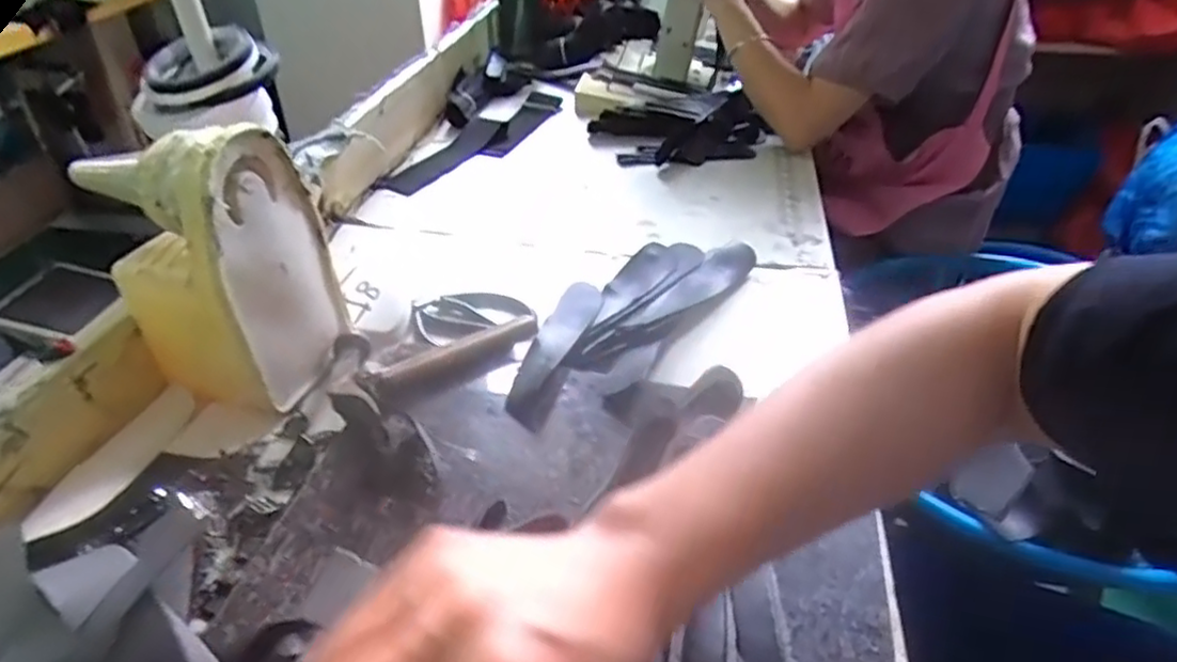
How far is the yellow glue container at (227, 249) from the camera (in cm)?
52.7
